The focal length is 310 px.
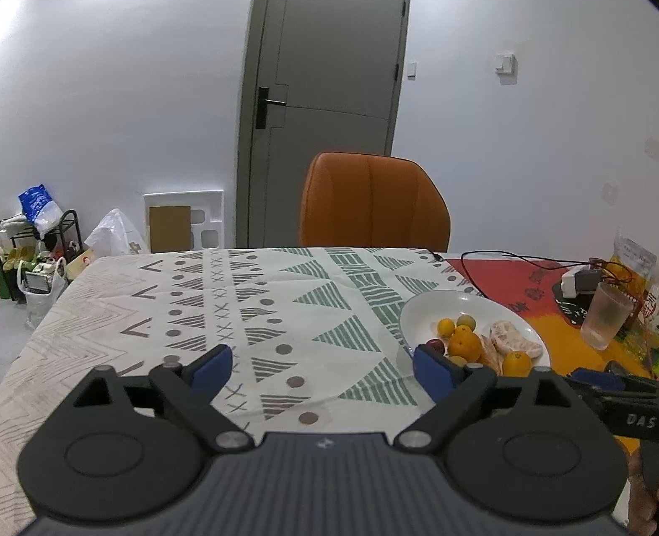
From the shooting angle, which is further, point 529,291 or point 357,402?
point 529,291

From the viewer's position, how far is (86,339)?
28.5cm

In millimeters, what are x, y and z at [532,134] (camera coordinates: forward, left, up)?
(816, -684, 452)

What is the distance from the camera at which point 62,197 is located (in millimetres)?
1274

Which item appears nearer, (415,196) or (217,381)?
(217,381)

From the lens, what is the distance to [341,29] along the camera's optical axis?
1.343m

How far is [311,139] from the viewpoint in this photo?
160.7 centimetres

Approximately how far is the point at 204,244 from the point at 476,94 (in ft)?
5.129

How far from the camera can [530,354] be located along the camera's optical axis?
317mm

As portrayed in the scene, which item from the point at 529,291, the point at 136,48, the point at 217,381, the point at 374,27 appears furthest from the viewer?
the point at 374,27

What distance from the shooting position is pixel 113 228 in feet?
4.225

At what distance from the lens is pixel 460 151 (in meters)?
1.195

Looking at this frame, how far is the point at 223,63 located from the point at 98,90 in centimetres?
70.6

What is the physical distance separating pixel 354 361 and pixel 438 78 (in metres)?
1.463

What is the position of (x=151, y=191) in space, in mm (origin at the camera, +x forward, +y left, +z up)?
(1469, 965, 425)

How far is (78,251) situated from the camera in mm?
1375

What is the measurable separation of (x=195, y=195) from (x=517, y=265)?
1518mm

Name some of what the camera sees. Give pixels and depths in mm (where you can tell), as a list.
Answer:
- white plastic bag (114, 238): 1287 mm
- dark lever handle (277, 103): 1463 mm
- pale floor (5, 330)
- black wire rack (38, 250)
- grey door (323, 116): 1564 mm
- orange padded chair (374, 202): 878 mm
